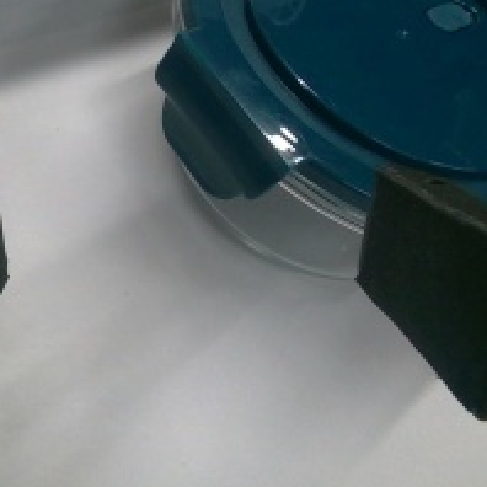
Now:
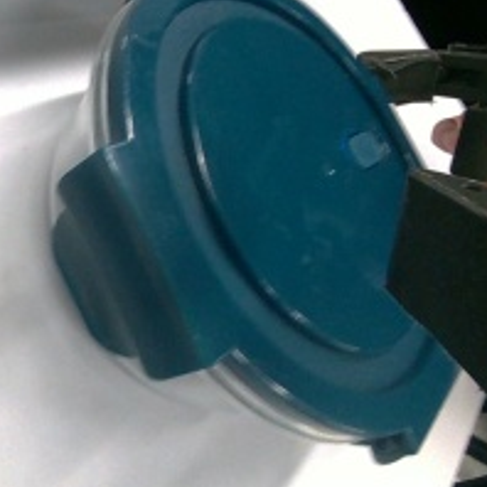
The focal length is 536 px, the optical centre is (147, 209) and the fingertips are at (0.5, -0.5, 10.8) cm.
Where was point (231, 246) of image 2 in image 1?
[298, 86]
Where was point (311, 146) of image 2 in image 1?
[381, 17]
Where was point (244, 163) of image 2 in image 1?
[307, 32]
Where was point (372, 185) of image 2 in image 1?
[459, 43]
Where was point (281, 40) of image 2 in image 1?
out of view
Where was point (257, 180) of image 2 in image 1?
[327, 45]
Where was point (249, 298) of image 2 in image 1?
[328, 129]
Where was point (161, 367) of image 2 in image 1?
[255, 187]
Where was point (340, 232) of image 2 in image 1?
[421, 77]
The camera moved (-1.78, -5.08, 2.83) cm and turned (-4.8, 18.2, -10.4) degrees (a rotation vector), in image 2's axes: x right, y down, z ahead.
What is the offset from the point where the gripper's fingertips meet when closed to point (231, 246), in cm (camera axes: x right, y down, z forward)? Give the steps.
In image 1: (298, 86)
Lens distortion: small
Corrected for the turn = (298, 86) rotated by (4.8, -18.2, 10.4) degrees = (149, 58)
Parallax in y = 58 − 246 = -188 px
Pixels from centre = 58 − 209 = -151 px
Depth = (focal length × move down − pixels from centre × move ahead) ÷ parallax = (536 × (-5.08) − (-151) × 2.83) ÷ (-188) = (-2722.88 − (-427.33)) ÷ (-188) = -2295.55 ÷ (-188) = 12.2 cm
Right of the camera = (x − centre x) × depth ÷ focal length = (231 − 147) × 12.2 ÷ 536 = 1.9 cm
Down from the camera = (y − centre y) × depth ÷ focal length = (246 − 209) × 12.2 ÷ 536 = 0.8 cm
Offset = (right, down, depth) − fingertips = (1.9, 0.8, 12.2) − (0.5, -0.5, 10.8) = (1.4, 1.3, 1.4) cm
Between the fingers? maybe
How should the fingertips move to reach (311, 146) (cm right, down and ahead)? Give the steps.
In image 1: (381, 17)
Lens distortion: small
Corrected for the turn = (381, 17) rotated by (4.8, -18.2, 10.4) degrees = (234, 13)
Parallax in y = 13 − 146 = -133 px
Pixels from centre = 13 − 209 = -196 px
Depth = (focal length × move down − pixels from centre × move ahead) ÷ parallax = (536 × (-5.08) − (-196) × 2.83) ÷ (-133) = (-2722.88 − (-554.68)) ÷ (-133) = -2168.2 ÷ (-133) = 16.3 cm
Right of the camera = (x − centre x) × depth ÷ focal length = (311 − 147) × 16.3 ÷ 536 = 5.0 cm
Down from the camera = (y − centre y) × depth ÷ focal length = (146 − 209) × 16.3 ÷ 536 = -1.9 cm
Offset = (right, down, depth) − fingertips = (5.0, -1.9, 16.3) − (0.5, -0.5, 10.8) = (4.5, -1.4, 5.5) cm
Between the fingers? no
